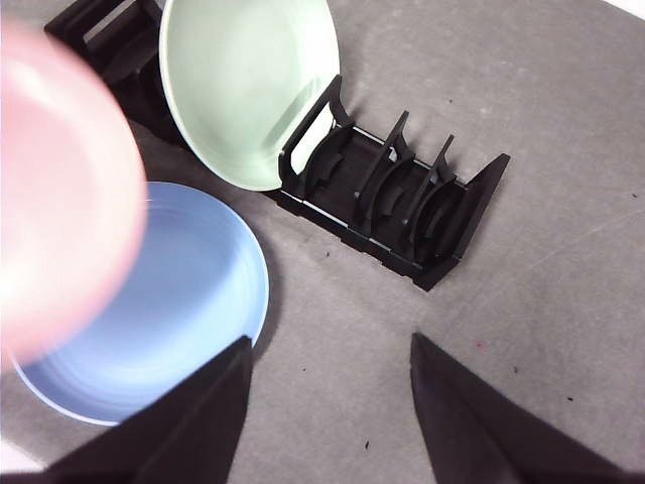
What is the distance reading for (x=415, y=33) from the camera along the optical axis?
0.562m

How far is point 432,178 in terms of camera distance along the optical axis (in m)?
0.457

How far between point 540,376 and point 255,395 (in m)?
0.251

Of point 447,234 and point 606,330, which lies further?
point 606,330

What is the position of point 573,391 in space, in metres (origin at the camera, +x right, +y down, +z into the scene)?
(0.216, 0.134, 0.406)

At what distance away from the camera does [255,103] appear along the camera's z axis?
1.345 ft

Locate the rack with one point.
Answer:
(403,202)

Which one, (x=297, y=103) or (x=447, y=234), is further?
(x=297, y=103)

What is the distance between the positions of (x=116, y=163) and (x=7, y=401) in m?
0.212

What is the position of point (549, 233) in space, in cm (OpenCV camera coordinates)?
(22.6, -0.7, 47.0)

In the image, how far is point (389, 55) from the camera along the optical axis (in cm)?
54.1

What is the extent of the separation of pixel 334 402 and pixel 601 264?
1.001 ft

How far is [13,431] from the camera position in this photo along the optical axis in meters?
0.336

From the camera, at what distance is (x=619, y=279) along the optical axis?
1.504ft

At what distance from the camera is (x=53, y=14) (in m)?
0.498

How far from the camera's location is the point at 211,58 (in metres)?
0.359

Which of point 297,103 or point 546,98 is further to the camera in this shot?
point 546,98

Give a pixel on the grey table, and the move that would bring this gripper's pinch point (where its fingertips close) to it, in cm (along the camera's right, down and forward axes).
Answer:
[564,132], offset (27.0, -15.5, 40.5)

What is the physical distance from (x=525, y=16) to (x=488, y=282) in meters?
0.387
